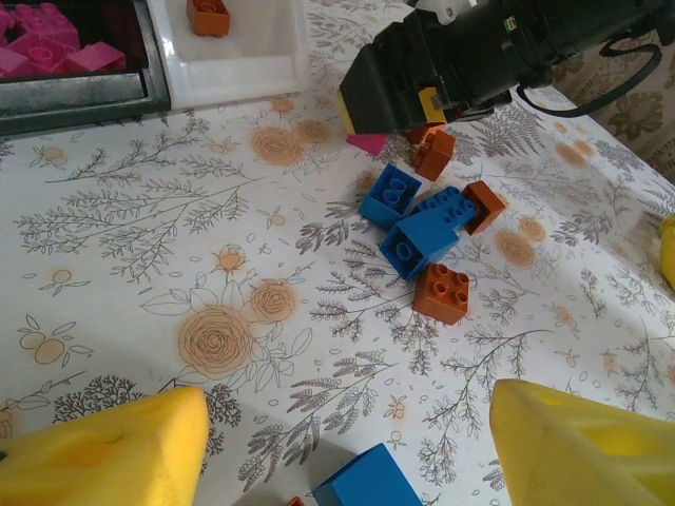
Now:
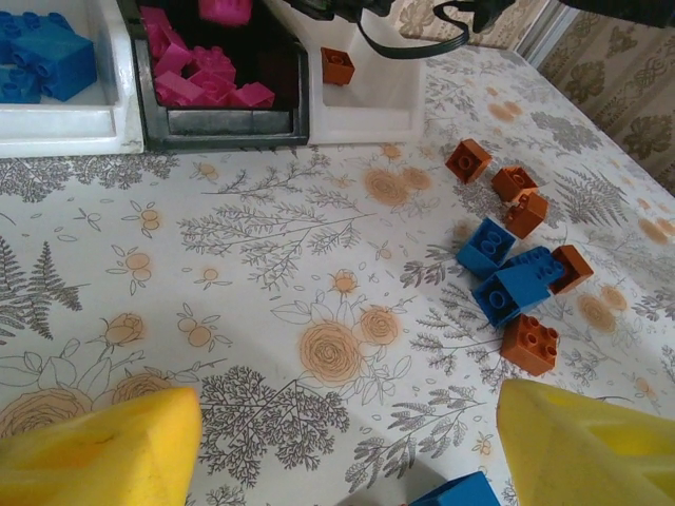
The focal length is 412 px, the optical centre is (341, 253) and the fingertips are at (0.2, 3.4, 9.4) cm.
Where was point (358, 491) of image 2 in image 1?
[254, 488]
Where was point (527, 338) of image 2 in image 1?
[435, 288]
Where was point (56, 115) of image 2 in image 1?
out of view
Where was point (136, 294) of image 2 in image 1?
out of view
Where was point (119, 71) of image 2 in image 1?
out of view
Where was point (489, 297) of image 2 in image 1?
[396, 250]
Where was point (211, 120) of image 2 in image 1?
[35, 94]
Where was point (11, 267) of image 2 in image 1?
out of view
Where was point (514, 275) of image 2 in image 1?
[417, 223]
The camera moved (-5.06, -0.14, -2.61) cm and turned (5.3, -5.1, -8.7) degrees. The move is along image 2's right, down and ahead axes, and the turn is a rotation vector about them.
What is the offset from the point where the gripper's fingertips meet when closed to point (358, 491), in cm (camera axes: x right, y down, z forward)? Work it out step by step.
In image 1: (254, 488)
Lens distortion: small
Corrected for the turn = (254, 488) rotated by (-5.3, 5.1, 8.7) degrees = (249, 522)
Shift in x = 249 - 358 = -109 px
Pixels from centre = 249 - 341 = -92 px
Depth = (focal length * move right - pixels from centre * move ahead) / shift = (412 * (-5.06) - (-92) * (-2.61)) / (-109) = (-2084.72 - 240.12) / (-109) = -2324.84 / (-109) = 21.3 cm
Right of the camera = (x - centre x) * depth / focal length = (358 - 341) * 21.3 / 412 = 0.9 cm
Down from the camera = (y - centre y) * depth / focal length = (491 - 253) * 21.3 / 412 = 12.3 cm
From the fingertips = (right, down, depth) - fingertips = (0.9, 12.3, 21.3) - (0.2, 3.4, 9.4) = (0.7, 8.9, 11.9) cm
Would the fingertips close on that exact spot? no
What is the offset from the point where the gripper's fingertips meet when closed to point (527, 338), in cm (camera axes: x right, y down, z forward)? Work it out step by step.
In image 1: (435, 288)
Lens distortion: small
Corrected for the turn = (435, 288) rotated by (-5.3, 5.1, 8.7) degrees = (466, 345)
Shift in x = 466 - 527 = -61 px
Pixels from centre = 466 - 341 = 125 px
Depth = (focal length * move right - pixels from centre * move ahead) / shift = (412 * (-5.06) - 125 * (-2.61)) / (-61) = (-2084.72 - (-326.25)) / (-61) = -1758.47 / (-61) = 28.8 cm
Right of the camera ~ 13.1 cm
Down from the camera ~ 6.0 cm
From the fingertips = (right, down, depth) - fingertips = (13.1, 6.0, 28.8) - (0.2, 3.4, 9.4) = (12.9, 2.6, 19.4) cm
Would the fingertips close on that exact spot? no
